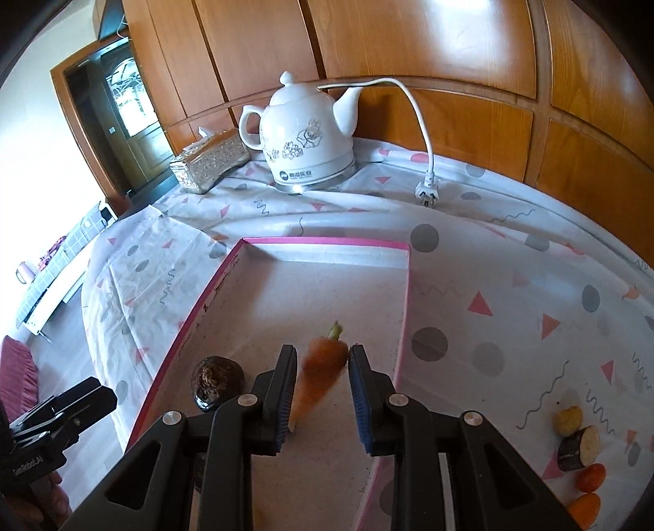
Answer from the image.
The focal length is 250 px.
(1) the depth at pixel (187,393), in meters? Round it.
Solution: 0.19m
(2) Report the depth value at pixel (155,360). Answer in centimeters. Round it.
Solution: 22cm
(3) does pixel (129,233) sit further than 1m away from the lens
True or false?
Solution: false
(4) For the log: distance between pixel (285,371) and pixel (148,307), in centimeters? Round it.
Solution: 29cm
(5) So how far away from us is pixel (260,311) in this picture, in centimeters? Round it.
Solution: 24cm
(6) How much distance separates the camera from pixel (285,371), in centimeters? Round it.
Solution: 9cm
